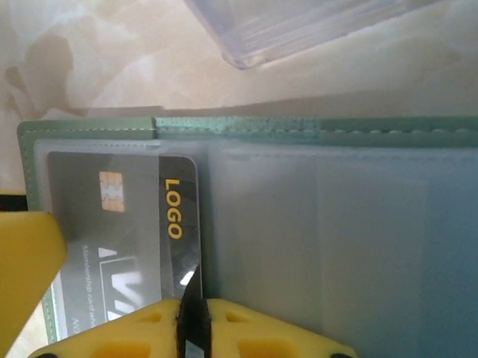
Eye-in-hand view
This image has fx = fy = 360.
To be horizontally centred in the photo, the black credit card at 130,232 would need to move right.
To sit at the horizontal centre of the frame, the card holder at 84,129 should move right.
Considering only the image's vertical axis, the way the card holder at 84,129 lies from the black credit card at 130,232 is up.
